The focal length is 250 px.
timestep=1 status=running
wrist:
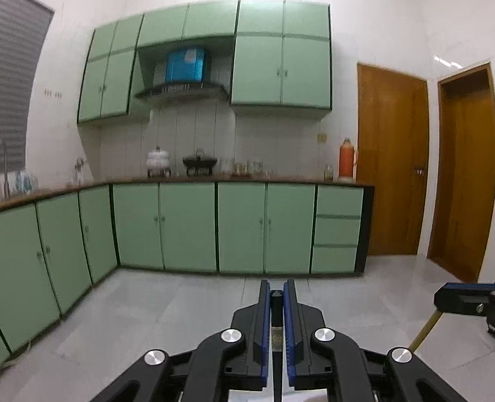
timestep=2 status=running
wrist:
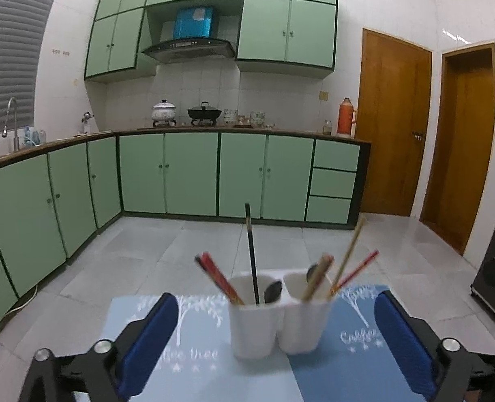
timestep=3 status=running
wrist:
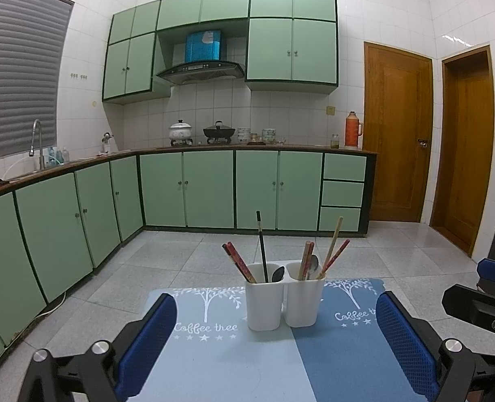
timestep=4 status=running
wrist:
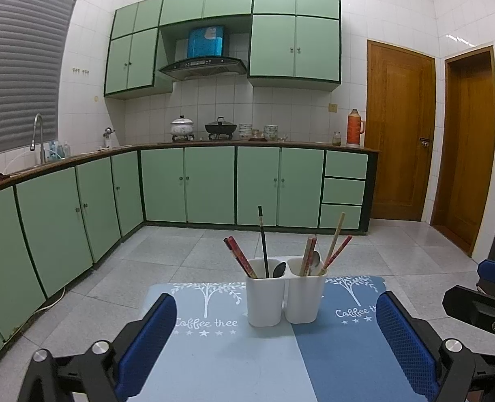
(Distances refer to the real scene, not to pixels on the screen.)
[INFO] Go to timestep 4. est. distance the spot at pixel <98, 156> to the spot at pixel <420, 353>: 1.9 metres
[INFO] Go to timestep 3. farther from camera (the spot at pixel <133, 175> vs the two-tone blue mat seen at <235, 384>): the spot at pixel <133, 175>
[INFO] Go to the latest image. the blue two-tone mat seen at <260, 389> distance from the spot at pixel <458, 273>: 1.9 metres
